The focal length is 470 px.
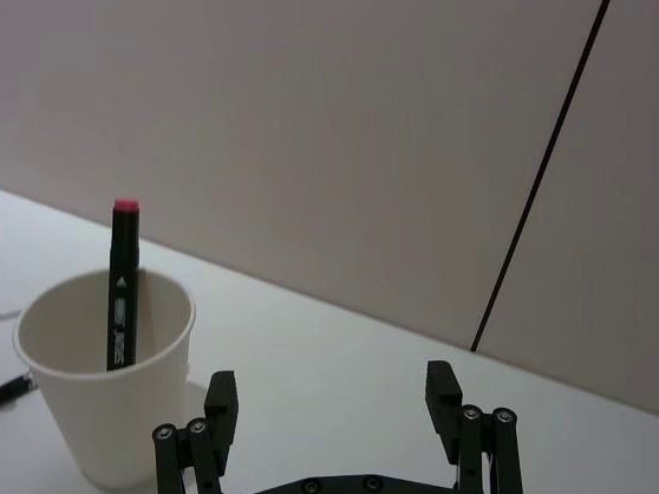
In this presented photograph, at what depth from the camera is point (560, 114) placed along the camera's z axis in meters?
0.30

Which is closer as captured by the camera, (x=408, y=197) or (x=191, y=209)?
(x=408, y=197)

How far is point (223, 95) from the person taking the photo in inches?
15.29

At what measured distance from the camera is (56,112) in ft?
1.55

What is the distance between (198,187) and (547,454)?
14.65 inches

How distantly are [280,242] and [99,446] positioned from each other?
238 millimetres

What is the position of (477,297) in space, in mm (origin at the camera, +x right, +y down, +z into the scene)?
(122, 42, 387)

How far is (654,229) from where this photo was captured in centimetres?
31.1

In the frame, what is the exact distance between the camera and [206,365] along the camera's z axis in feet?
1.28

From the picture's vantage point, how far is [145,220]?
0.50 m

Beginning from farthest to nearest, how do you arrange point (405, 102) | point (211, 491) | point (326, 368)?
point (326, 368) > point (405, 102) > point (211, 491)

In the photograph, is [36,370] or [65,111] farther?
[65,111]

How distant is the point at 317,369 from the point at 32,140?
0.41m

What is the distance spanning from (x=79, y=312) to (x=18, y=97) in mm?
346

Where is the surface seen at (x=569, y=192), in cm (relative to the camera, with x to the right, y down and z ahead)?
(16.4, -3.8, 31.9)

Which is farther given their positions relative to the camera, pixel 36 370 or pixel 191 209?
pixel 191 209

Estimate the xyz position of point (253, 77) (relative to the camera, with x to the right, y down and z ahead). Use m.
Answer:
(-0.061, -0.136, 0.370)

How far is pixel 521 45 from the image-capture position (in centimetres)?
28.8

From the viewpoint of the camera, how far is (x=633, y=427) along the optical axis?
0.37 meters

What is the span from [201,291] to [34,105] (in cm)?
26.8

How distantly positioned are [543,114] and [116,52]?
14.10 inches

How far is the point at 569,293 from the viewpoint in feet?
1.17

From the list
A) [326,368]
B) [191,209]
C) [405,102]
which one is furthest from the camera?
[191,209]
